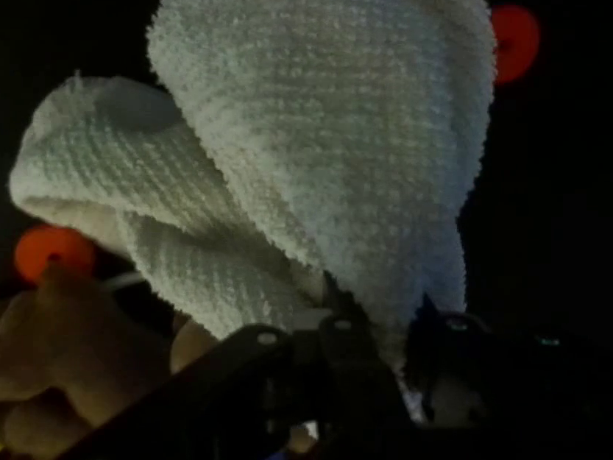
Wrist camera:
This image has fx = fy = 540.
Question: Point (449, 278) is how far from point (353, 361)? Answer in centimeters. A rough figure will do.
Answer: 6cm

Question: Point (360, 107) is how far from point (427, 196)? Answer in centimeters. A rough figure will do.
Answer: 3cm

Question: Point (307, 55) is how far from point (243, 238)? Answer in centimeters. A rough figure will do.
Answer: 6cm

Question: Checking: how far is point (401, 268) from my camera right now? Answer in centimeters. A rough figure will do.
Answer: 14cm

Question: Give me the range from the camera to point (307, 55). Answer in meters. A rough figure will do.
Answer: 0.14m

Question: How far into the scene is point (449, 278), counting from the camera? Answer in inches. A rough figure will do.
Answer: 6in

